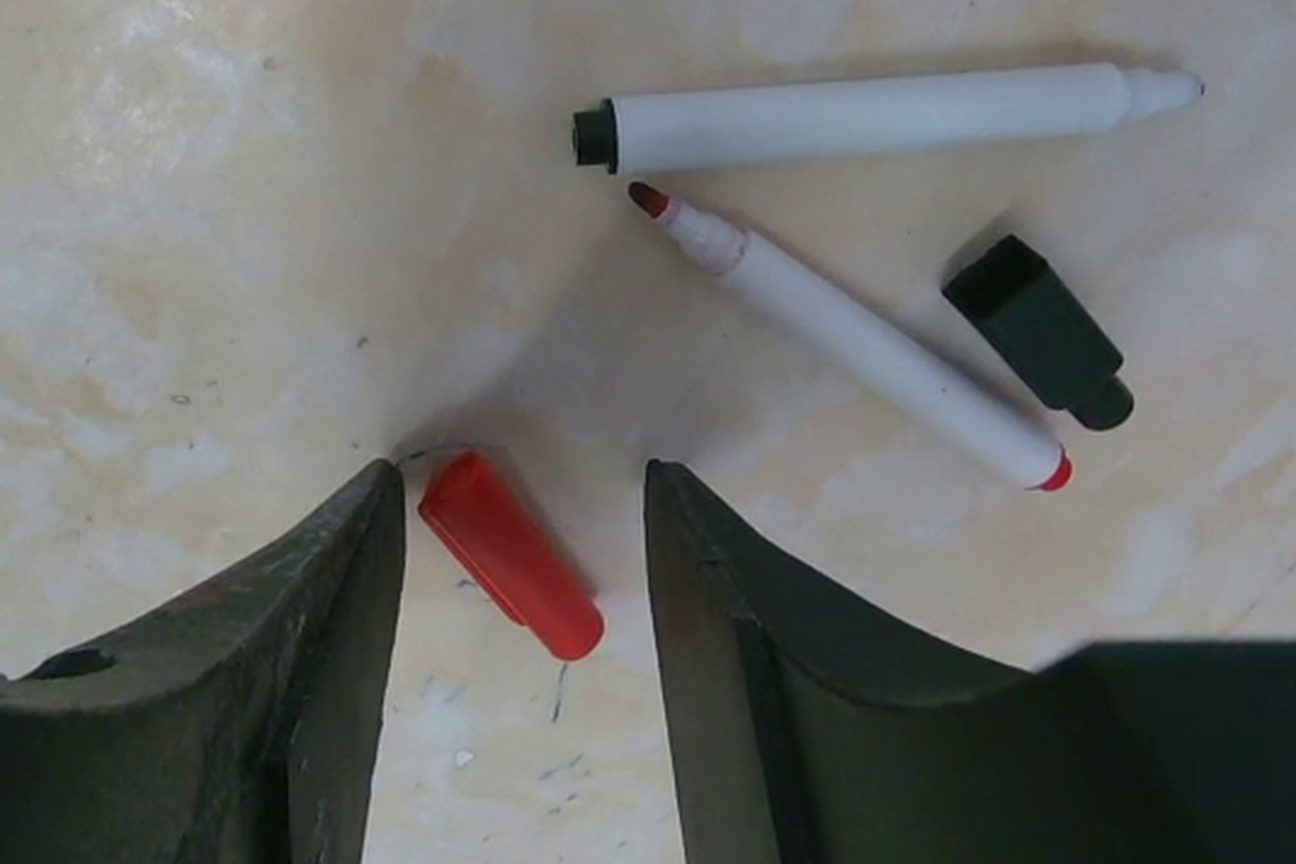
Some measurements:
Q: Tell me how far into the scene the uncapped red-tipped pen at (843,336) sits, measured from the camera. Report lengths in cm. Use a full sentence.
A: Looking through the camera, the uncapped red-tipped pen at (843,336) is about 13.8 cm away.
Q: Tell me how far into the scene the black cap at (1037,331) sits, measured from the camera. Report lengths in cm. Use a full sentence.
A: Looking through the camera, the black cap at (1037,331) is about 13.5 cm away.
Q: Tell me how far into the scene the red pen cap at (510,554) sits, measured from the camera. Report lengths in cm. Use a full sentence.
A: Looking through the camera, the red pen cap at (510,554) is about 15.0 cm away.
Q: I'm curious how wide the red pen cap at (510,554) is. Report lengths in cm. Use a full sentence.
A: Side to side, the width of the red pen cap at (510,554) is about 1.3 cm.
